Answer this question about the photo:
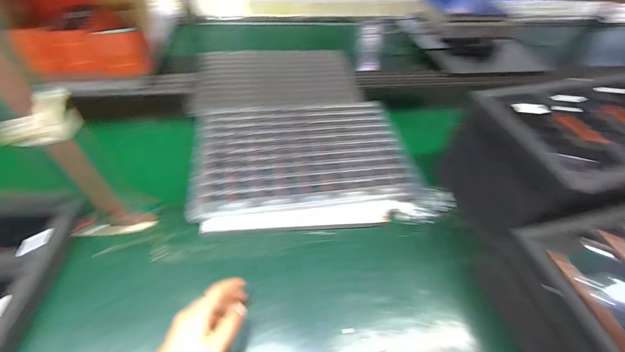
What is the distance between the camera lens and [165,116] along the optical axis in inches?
32.88

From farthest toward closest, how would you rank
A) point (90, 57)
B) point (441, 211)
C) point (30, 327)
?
point (90, 57) > point (441, 211) > point (30, 327)

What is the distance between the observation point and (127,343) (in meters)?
0.438

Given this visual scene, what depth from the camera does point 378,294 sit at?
49.1 cm

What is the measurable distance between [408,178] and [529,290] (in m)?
0.279

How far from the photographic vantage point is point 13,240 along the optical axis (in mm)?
530

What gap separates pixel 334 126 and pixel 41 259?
1.907ft

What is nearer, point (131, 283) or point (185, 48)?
point (131, 283)

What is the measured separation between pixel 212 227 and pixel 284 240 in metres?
0.134

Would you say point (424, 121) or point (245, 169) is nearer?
point (245, 169)

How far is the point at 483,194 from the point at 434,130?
0.709 meters

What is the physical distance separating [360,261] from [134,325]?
38.8 cm

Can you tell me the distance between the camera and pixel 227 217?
1.688ft

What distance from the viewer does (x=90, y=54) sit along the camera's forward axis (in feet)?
2.355

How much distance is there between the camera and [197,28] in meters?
1.108

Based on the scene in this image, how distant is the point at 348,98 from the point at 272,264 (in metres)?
0.578

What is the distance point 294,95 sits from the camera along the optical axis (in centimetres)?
91.3

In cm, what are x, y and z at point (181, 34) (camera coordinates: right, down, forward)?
(-50.5, -54.6, 107.3)

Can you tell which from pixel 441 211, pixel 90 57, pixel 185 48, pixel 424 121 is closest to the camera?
pixel 441 211

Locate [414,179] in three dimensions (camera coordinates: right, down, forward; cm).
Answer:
(22.2, 0.8, 60.6)

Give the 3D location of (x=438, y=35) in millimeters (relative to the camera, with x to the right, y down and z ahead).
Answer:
(525, -585, 1154)

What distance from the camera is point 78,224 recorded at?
0.489 metres

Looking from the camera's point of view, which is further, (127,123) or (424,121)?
(424,121)
